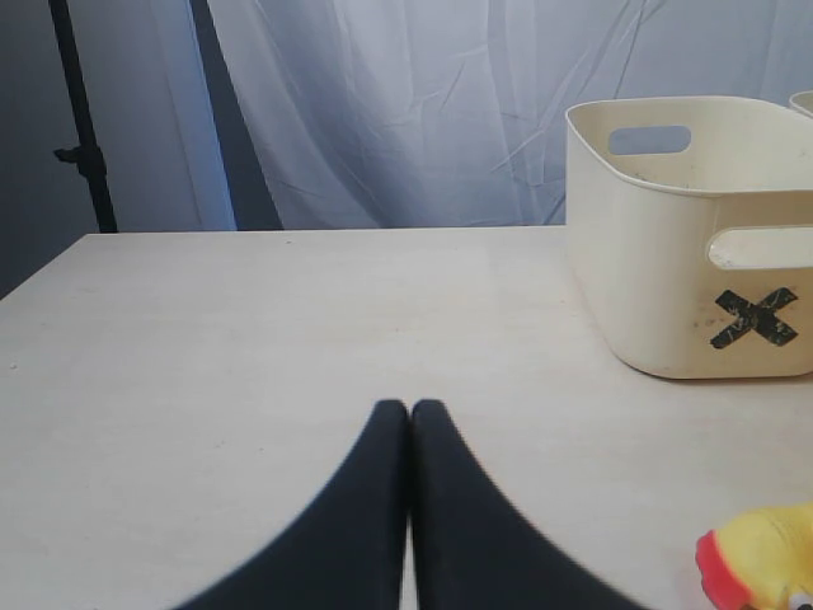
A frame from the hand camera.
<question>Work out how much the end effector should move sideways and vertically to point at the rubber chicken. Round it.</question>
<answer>Right: 15cm, down: 14cm</answer>
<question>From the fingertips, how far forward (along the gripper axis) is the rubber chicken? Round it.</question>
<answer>12cm</answer>
